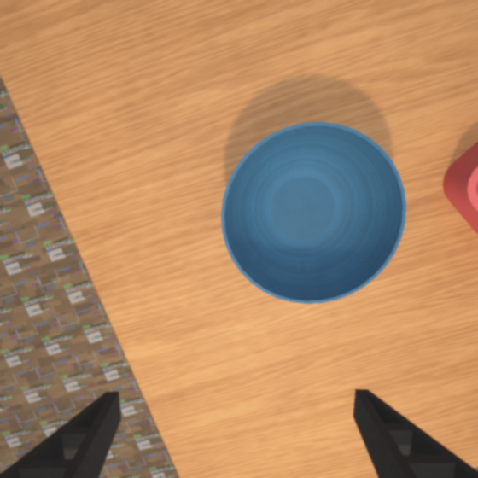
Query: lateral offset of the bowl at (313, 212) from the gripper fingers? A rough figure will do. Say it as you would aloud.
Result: eight centimetres right
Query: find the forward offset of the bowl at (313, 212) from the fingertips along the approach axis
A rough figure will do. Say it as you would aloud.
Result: twenty-seven centimetres
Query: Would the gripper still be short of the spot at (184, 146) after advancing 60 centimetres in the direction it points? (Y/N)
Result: N
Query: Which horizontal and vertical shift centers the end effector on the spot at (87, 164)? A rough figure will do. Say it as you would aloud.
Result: fourteen centimetres left; six centimetres up
